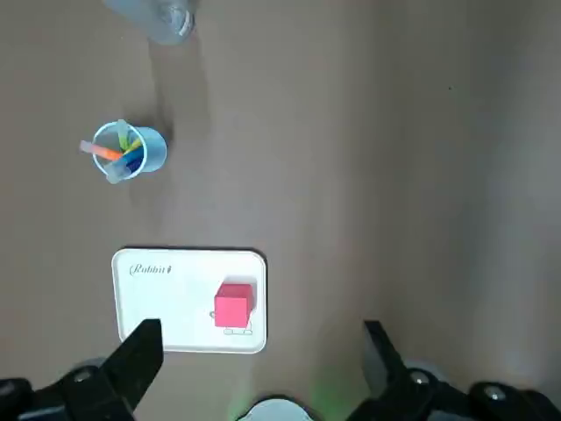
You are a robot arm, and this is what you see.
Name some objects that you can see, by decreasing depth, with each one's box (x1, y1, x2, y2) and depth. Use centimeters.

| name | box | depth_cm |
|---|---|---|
| white tray | [111, 248, 266, 353] | 68.4 |
| pink cube | [214, 284, 253, 328] | 61.9 |
| light blue cup | [93, 121, 167, 180] | 58.0 |

